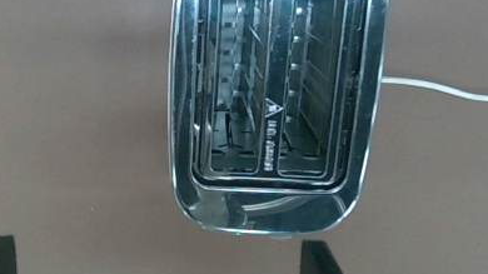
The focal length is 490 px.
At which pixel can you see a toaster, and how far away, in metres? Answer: (279, 66), 0.352 metres
